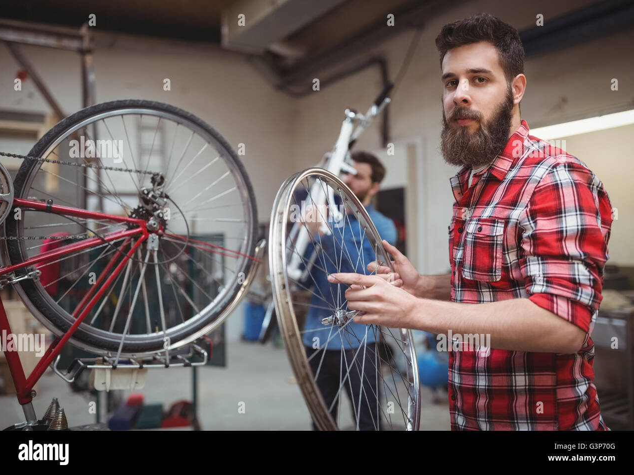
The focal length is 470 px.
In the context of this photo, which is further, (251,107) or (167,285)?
(251,107)

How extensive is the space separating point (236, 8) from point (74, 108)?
2222mm

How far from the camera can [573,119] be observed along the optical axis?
315cm

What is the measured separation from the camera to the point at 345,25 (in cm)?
557

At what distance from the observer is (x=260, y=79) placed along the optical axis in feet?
21.7

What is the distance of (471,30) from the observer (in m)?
1.05

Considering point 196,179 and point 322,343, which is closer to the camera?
point 322,343

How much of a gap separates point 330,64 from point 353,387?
14.4 ft

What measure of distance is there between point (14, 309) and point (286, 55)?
441cm

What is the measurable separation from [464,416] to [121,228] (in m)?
0.99

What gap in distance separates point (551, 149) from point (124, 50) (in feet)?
19.0

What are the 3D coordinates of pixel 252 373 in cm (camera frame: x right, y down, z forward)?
(-63, 133, 464)

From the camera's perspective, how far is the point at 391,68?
5.15 metres

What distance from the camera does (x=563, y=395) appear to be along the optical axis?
1.00 metres

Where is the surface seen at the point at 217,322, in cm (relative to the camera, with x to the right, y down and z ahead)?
(-28, 24, 133)

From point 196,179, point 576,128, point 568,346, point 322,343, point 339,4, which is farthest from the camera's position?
point 196,179

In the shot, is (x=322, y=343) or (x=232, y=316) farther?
(x=232, y=316)

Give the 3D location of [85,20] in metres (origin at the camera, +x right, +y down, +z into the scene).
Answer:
(-2.62, -2.46, 5.37)

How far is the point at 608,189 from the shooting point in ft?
10.0

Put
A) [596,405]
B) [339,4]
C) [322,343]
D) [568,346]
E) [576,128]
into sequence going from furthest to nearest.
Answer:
[339,4] → [576,128] → [322,343] → [596,405] → [568,346]

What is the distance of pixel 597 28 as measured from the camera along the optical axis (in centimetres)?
307

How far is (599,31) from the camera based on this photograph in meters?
3.07
